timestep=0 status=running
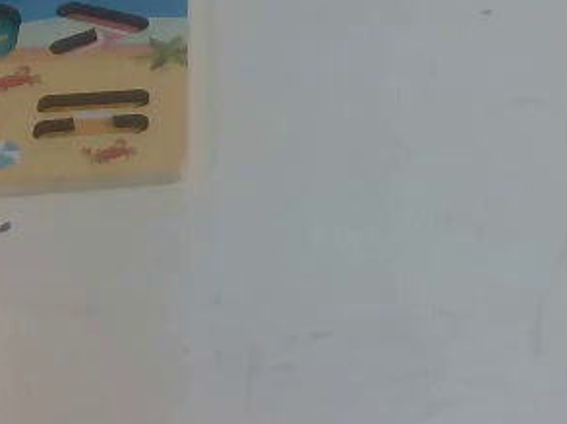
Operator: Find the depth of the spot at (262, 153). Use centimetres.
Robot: 36.3cm
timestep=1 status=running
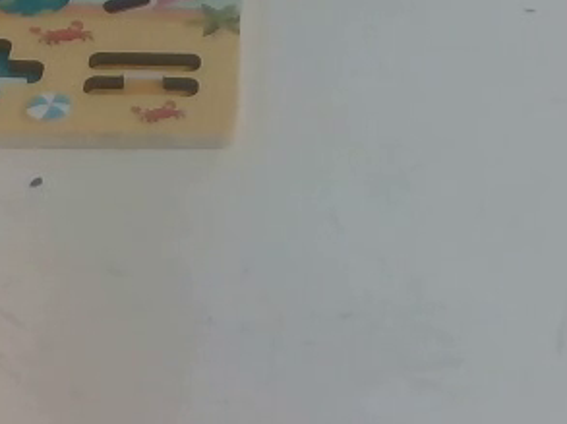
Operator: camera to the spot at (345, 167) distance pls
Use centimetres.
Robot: 34.8cm
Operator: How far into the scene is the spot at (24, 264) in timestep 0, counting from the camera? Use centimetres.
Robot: 32.9cm
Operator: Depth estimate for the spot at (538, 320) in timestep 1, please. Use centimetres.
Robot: 30.2cm
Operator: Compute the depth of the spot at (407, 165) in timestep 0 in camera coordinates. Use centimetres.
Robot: 35.6cm
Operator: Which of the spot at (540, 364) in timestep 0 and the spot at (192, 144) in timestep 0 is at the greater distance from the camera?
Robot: the spot at (192, 144) in timestep 0
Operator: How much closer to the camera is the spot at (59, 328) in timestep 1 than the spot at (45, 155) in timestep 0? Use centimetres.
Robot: 6.5cm
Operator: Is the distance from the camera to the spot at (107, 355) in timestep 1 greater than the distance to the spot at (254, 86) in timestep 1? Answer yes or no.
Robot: no
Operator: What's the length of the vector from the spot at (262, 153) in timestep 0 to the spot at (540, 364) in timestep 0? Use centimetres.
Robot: 11.5cm
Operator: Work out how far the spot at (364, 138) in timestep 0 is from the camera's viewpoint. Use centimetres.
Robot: 36.7cm
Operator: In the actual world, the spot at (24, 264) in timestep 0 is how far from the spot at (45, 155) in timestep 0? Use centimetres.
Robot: 4.6cm
